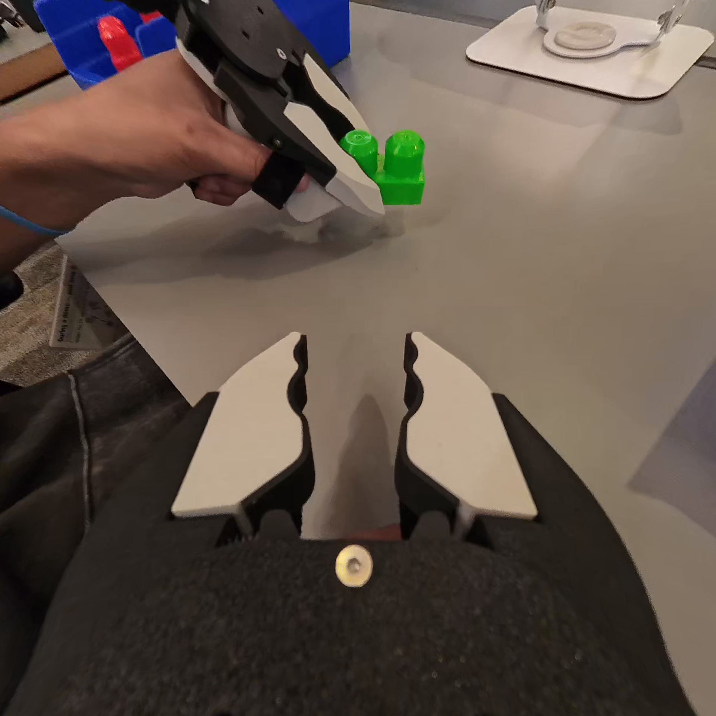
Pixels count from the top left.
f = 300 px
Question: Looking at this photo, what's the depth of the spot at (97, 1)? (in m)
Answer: Estimated at 0.343m.

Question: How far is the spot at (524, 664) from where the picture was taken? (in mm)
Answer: The depth is 40mm.

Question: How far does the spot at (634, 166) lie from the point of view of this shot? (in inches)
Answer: It's roughly 10.2in from the lens.

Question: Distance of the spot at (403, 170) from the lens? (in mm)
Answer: It's 210mm away.

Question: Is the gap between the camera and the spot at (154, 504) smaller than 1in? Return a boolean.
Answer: False

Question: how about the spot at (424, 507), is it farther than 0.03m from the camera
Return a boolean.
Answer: True

